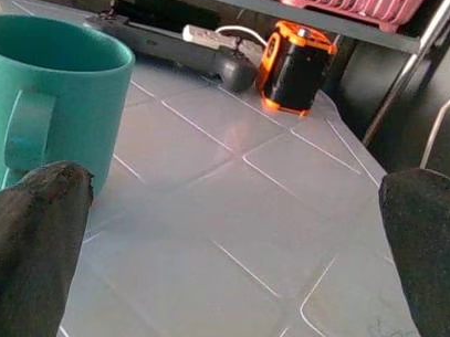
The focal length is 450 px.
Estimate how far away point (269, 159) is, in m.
0.396
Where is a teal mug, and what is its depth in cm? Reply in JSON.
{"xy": [45, 82], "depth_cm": 18.6}
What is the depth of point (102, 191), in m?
0.286
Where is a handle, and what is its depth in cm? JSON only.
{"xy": [32, 109], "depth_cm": 18.3}
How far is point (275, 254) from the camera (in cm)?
27.8
